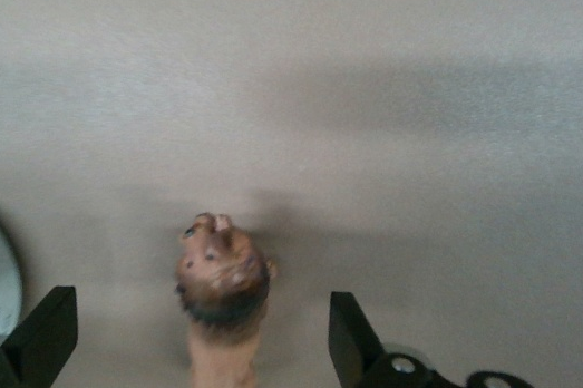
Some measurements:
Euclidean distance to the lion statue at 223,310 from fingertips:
24 millimetres
